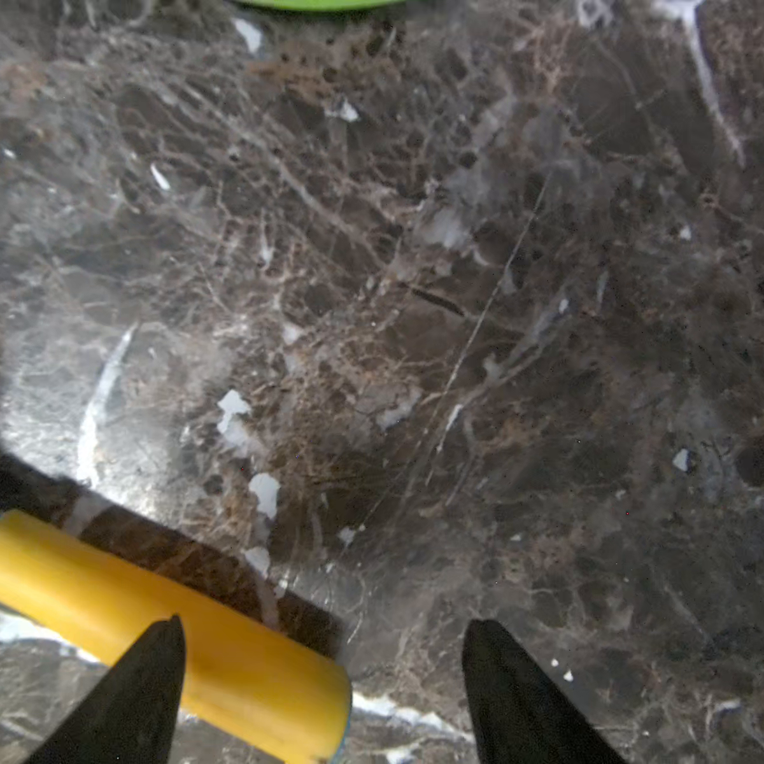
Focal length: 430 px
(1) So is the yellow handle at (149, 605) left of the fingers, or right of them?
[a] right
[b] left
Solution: b
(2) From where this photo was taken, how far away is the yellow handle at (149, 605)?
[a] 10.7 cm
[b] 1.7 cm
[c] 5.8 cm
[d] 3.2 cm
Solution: a
